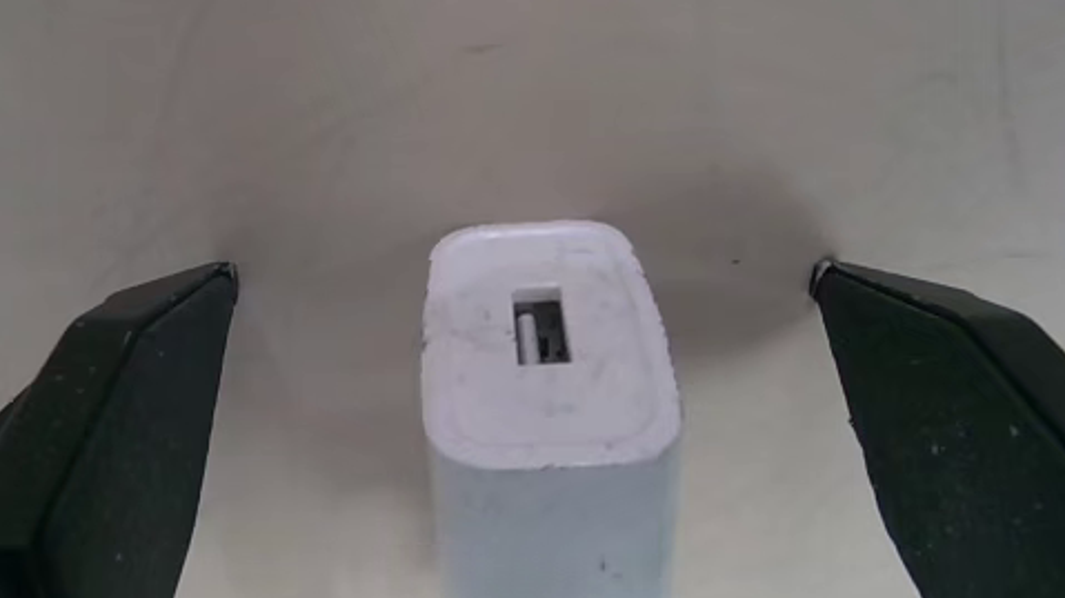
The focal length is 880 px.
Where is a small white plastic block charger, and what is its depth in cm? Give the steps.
Position in the image: (545, 367)
Opposite edges: (433, 491), (673, 487)
Size in the image = √((673 − 433)² + (491 − 487)²) = 240 px
Real size ≈ 2.1 cm
Depth = focal length × real size ÷ size in the image = 880 × 2.1 ÷ 240 = 7.7 cm
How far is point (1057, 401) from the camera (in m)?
0.07
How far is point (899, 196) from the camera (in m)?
0.10
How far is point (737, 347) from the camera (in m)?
0.11
